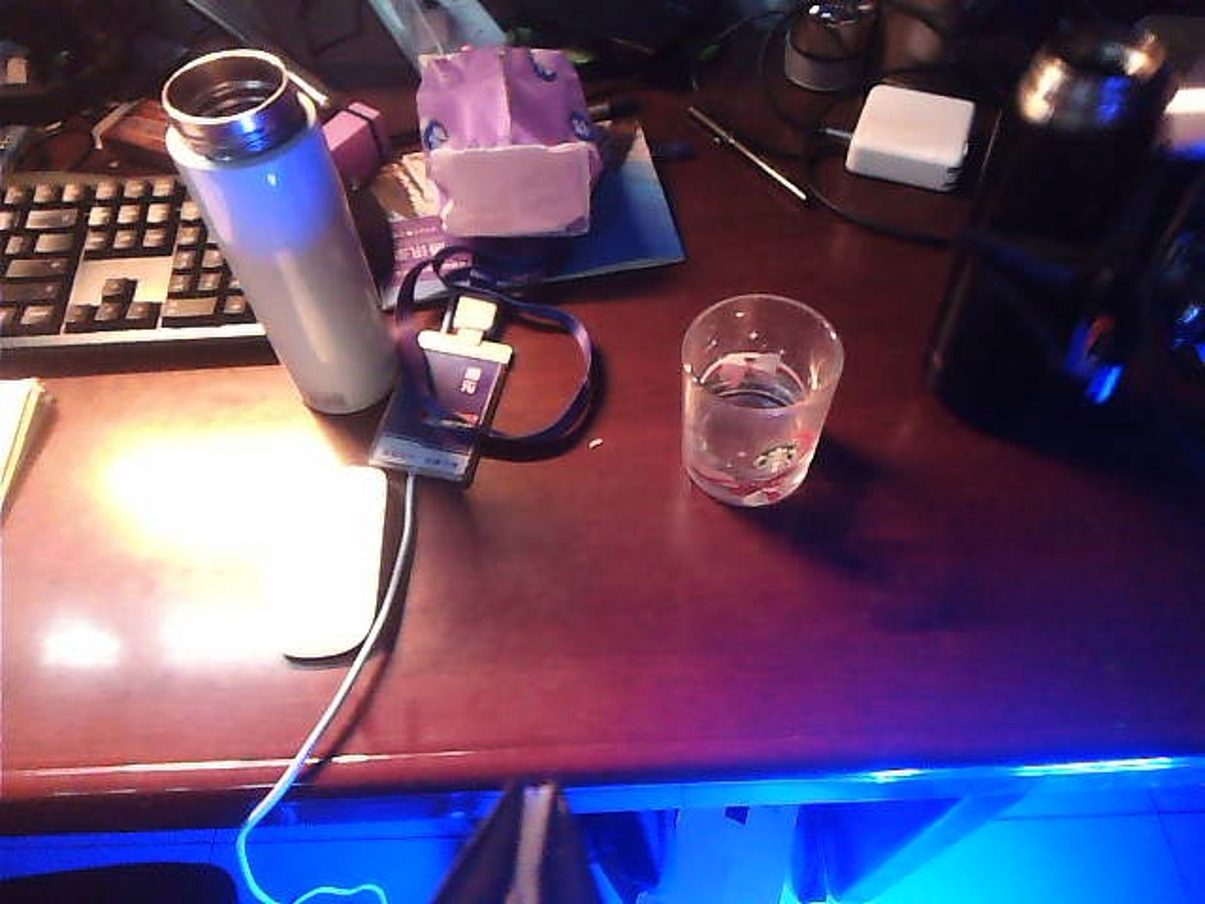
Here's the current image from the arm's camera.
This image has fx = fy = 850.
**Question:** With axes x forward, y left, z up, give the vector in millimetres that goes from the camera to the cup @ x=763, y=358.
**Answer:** (457, -78, 51)

